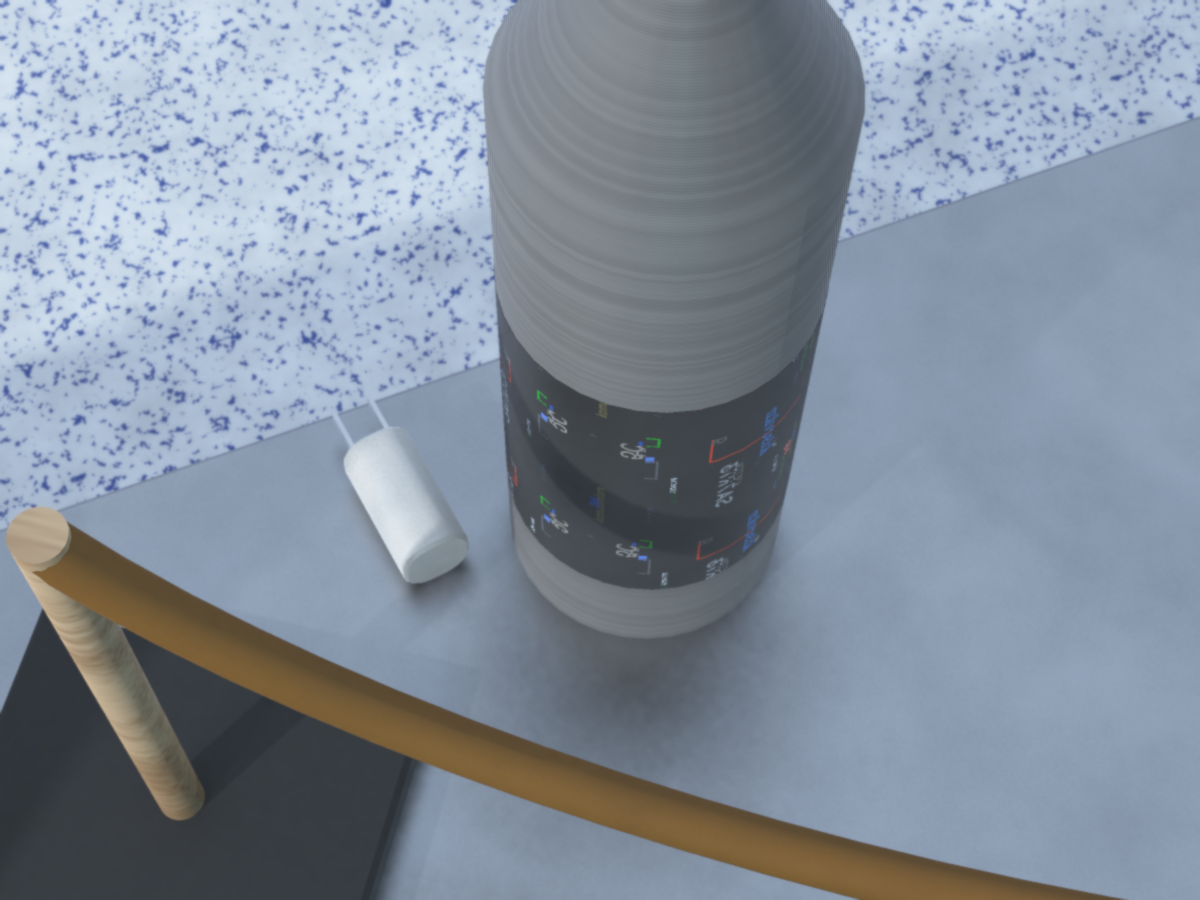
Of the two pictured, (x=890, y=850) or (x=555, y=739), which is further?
(x=555, y=739)

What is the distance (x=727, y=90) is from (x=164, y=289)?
107.4 centimetres

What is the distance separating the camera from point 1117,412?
0.71 meters

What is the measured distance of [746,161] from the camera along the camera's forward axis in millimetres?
458

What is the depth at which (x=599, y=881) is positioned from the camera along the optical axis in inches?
25.19

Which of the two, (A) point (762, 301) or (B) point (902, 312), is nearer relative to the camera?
(A) point (762, 301)

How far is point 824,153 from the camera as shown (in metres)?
0.47

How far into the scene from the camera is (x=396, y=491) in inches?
26.36

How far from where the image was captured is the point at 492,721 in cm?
66.2

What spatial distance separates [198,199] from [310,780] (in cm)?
92.9

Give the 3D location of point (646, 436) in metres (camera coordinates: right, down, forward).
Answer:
(0.012, -0.004, 0.549)

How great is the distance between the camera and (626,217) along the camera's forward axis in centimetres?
46.4

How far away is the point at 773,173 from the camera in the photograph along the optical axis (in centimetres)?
46.3

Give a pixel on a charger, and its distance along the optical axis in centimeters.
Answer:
[404, 501], 66.8 centimeters

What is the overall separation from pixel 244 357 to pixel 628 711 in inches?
32.81

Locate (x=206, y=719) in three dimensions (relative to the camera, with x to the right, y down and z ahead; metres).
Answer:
(-0.120, 0.082, 0.646)

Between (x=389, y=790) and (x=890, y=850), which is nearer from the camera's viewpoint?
(x=890, y=850)

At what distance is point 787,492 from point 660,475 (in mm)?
138
